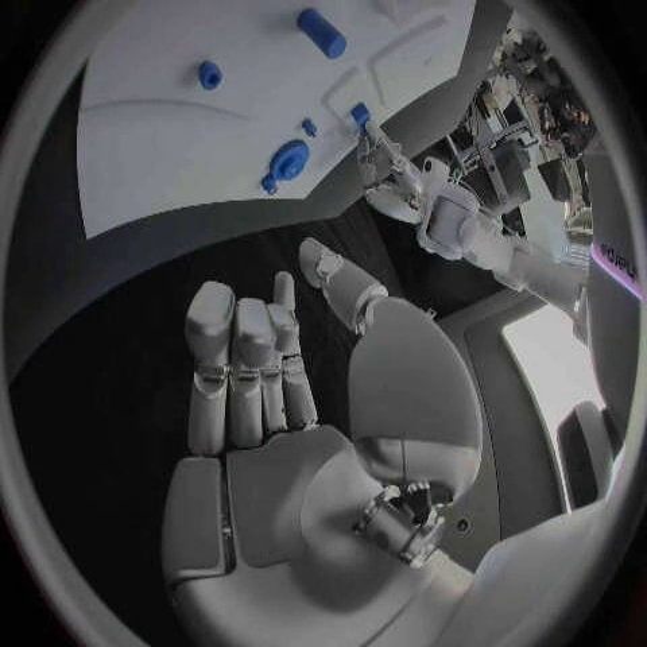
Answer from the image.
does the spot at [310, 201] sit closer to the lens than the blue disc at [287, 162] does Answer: no
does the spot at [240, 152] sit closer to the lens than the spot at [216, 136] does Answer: no
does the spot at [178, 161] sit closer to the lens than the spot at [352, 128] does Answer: yes
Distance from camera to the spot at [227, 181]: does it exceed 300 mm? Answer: no
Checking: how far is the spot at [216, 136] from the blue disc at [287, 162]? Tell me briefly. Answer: About 108 mm, straight-line.
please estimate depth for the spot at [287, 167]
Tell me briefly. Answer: It's 208 mm away.
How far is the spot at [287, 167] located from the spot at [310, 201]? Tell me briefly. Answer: Estimated: 259 mm.
